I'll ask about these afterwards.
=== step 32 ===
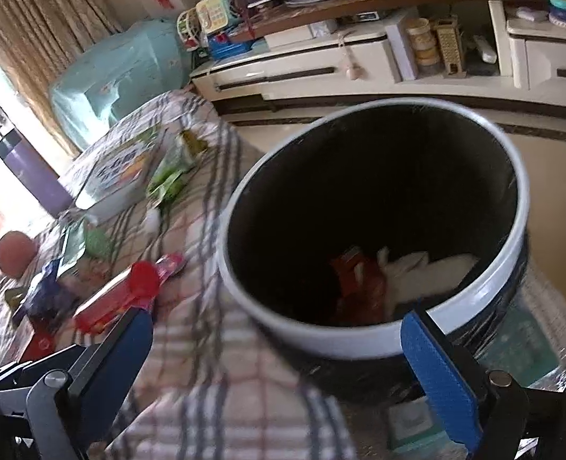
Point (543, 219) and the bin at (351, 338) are 73.3 cm apart.
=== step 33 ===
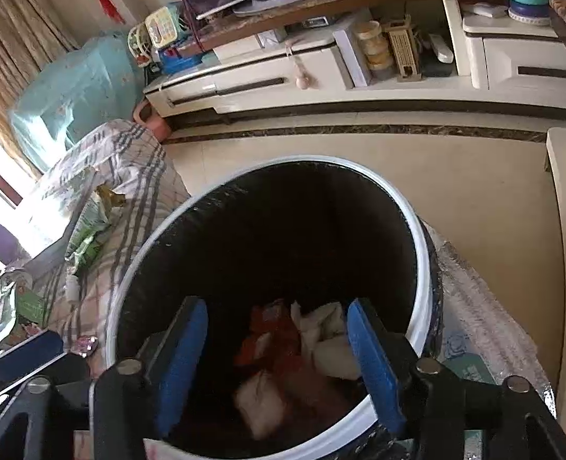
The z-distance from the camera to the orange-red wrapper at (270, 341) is 26.8 cm.
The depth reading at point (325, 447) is 10.7 cm.
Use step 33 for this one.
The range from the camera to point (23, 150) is 171.1 cm.
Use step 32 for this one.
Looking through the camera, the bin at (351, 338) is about 13.4 cm away.
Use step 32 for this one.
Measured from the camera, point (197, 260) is 25.1 cm away.
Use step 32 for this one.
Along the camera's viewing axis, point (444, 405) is 7.3 cm out.
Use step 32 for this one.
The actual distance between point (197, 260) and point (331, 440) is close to 16.7 cm.
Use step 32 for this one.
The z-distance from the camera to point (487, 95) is 82.4 cm.
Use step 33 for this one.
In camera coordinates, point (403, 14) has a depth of 87.6 cm.
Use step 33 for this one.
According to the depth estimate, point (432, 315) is 12.3 cm from the camera.
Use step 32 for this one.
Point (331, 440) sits 14.3 cm from the camera.
